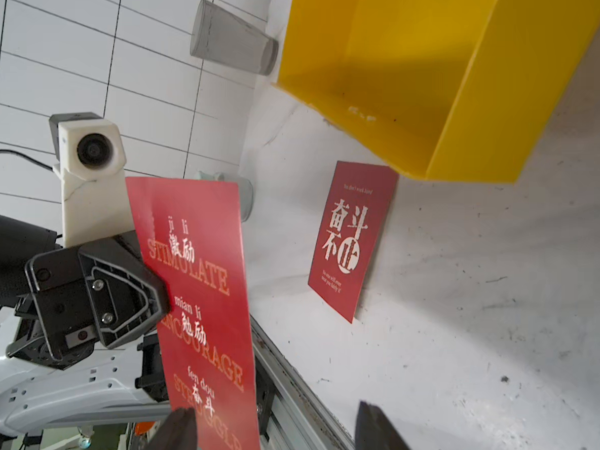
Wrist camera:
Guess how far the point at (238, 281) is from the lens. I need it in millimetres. Depth: 122 millimetres.
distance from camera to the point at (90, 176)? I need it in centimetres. Looks like 21.0 centimetres.
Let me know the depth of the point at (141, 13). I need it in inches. About 25.4 inches from the camera.
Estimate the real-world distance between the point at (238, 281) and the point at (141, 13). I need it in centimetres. Approximately 71.9 centimetres.
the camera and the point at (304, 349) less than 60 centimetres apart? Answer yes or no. Yes.
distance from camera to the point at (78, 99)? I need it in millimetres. It's about 614 millimetres away.
